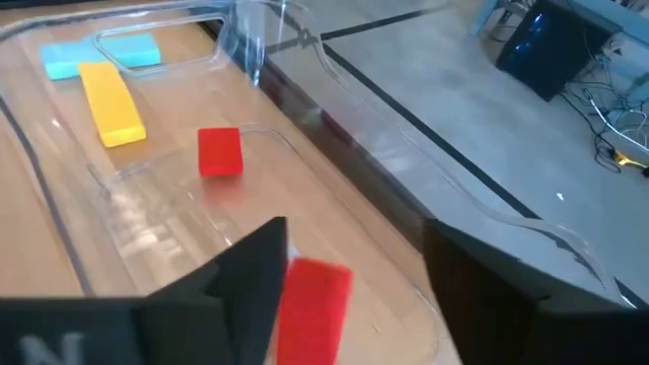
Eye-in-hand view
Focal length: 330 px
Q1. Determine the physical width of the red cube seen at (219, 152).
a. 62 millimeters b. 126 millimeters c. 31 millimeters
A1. c

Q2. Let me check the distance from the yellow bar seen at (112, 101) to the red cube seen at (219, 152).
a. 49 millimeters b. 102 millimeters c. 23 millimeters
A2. b

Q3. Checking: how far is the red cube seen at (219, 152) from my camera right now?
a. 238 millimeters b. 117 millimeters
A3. a

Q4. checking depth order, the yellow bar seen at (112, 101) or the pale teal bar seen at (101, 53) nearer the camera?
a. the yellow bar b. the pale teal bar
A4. a

